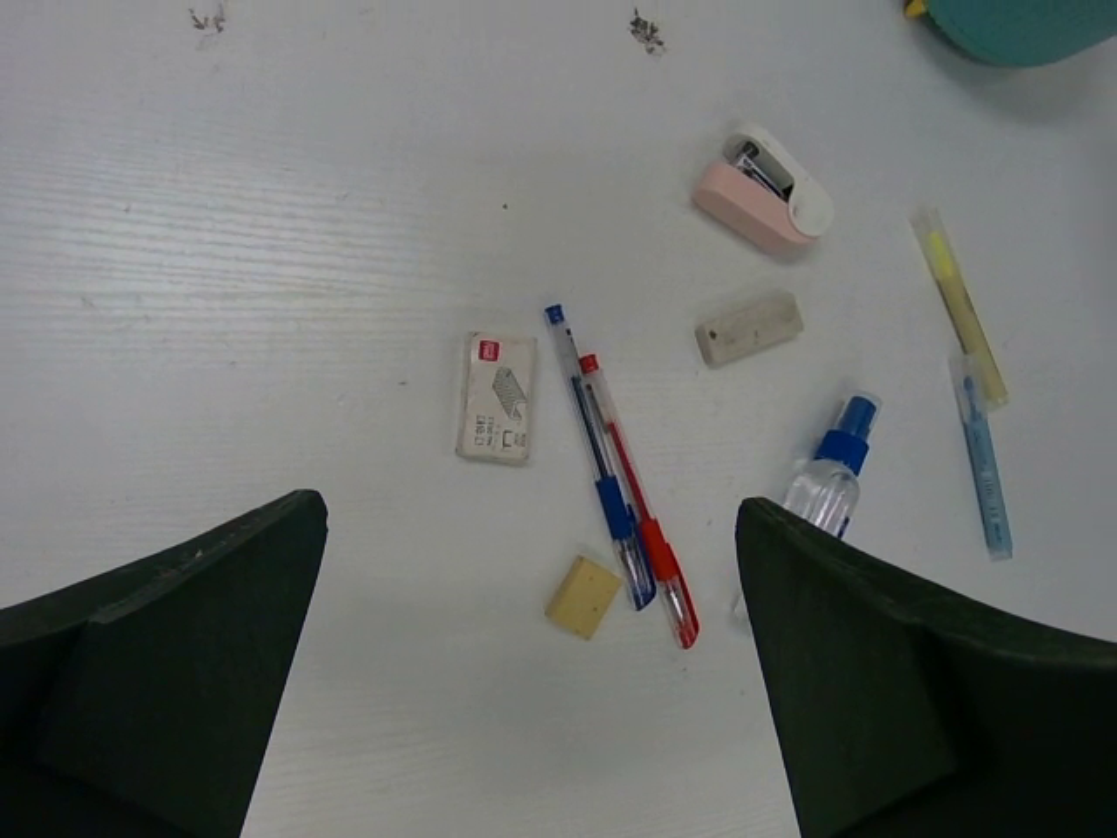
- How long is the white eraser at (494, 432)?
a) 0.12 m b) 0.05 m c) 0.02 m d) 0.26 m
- b
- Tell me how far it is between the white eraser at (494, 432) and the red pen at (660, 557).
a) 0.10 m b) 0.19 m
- a
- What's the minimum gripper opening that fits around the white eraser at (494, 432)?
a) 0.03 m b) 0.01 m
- a
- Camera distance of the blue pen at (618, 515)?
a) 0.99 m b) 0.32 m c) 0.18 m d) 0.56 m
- b
